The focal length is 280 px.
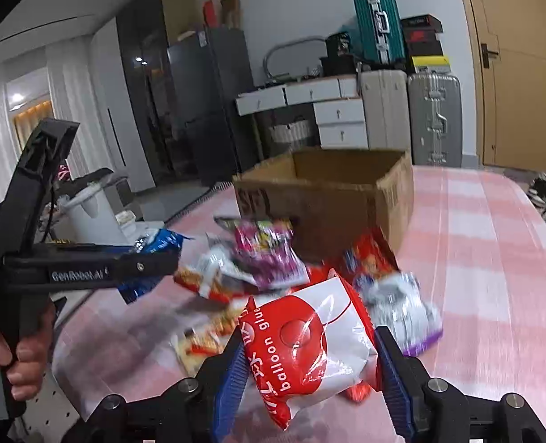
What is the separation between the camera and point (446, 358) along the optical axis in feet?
0.56

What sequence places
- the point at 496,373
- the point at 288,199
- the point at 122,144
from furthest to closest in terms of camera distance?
the point at 122,144 → the point at 288,199 → the point at 496,373

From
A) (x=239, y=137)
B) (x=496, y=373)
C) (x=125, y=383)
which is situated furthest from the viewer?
(x=239, y=137)

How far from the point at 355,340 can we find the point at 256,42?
2984 mm

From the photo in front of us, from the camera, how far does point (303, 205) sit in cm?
30.9

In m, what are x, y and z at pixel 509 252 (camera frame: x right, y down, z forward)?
(0.305, 0.027, 0.259)

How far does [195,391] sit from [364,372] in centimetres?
6.2

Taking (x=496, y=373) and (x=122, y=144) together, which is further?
(x=122, y=144)

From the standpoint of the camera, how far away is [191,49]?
7.205 feet

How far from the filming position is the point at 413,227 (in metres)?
0.37

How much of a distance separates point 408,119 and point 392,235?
177.5 cm

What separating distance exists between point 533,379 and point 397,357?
0.604ft

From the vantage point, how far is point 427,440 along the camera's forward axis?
4.5cm

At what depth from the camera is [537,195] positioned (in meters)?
1.17

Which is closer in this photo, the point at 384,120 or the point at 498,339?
the point at 498,339

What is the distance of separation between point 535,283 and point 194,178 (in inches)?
126.39

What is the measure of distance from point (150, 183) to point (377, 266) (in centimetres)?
376.0

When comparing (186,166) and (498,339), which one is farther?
(186,166)

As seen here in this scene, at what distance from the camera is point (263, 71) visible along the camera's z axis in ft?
8.22

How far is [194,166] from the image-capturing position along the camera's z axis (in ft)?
9.83

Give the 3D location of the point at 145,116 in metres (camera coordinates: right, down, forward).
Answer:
(-1.644, -1.379, 3.061)

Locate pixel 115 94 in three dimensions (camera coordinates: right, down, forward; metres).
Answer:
(-2.164, -1.784, 3.005)

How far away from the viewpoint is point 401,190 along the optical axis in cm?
31.1
